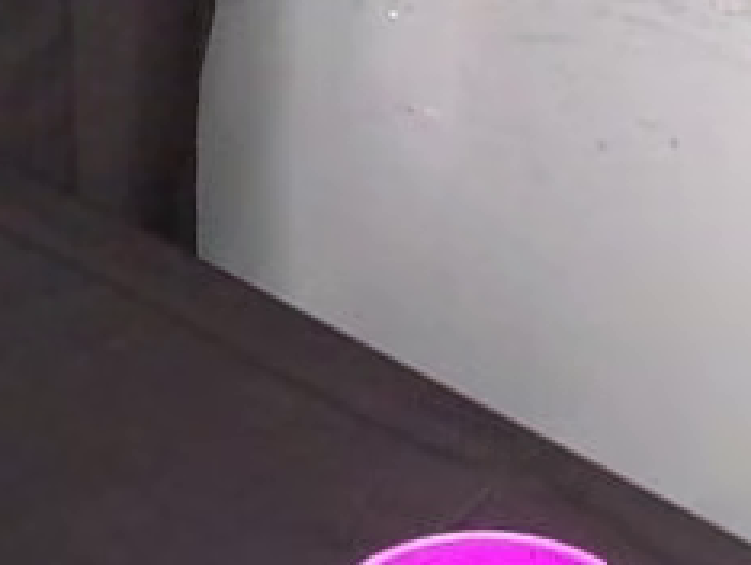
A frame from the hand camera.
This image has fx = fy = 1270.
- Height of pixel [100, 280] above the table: 0.0 in
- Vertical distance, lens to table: 12.1 in
